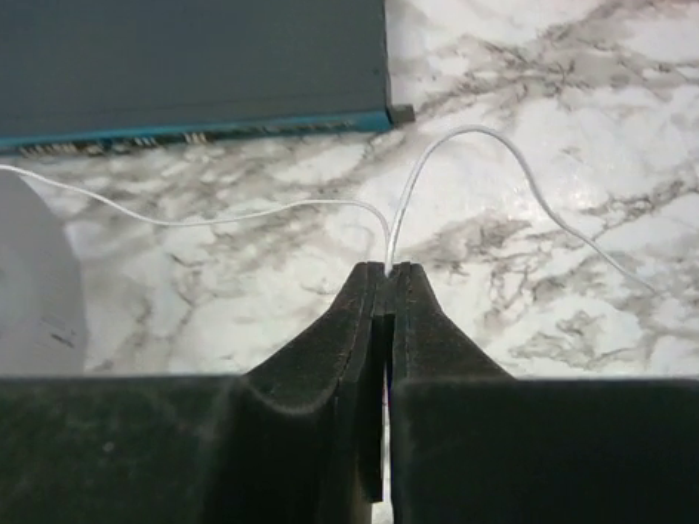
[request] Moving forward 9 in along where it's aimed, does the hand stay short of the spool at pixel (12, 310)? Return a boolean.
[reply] False
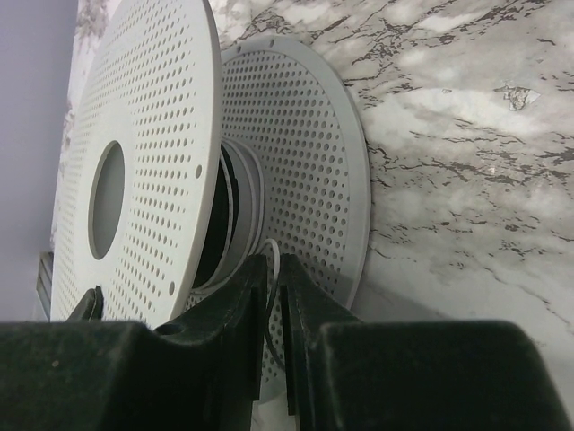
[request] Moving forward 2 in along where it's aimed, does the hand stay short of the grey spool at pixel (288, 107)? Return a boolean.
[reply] True
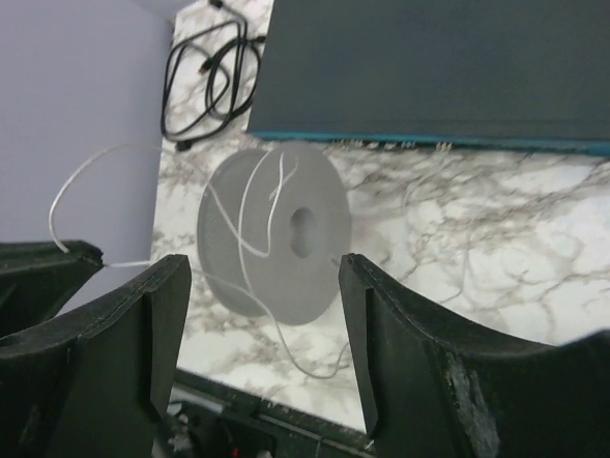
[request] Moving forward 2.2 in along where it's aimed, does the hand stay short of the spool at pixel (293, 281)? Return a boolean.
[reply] True
